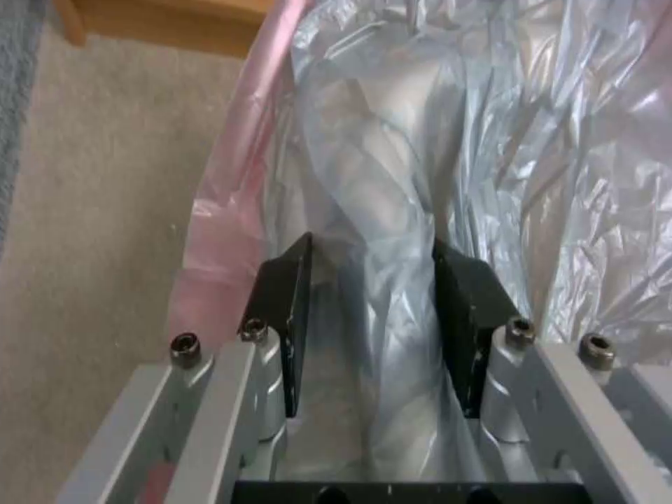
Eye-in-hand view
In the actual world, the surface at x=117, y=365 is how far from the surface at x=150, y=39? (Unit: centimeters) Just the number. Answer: 26.4
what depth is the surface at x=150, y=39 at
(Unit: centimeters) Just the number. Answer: 37.4
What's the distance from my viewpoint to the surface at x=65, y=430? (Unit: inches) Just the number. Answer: 10.3
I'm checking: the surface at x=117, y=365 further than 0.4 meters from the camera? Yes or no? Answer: no
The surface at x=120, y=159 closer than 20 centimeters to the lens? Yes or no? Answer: no
